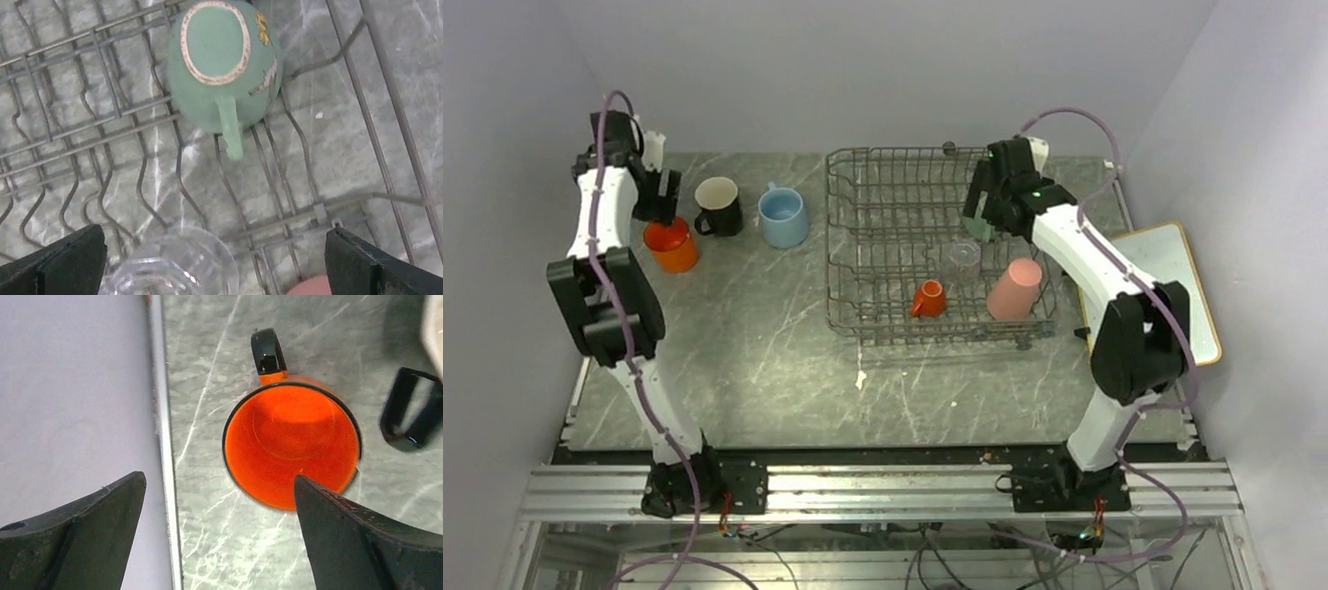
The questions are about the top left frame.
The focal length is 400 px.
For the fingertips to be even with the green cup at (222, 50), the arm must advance 0.13 m.
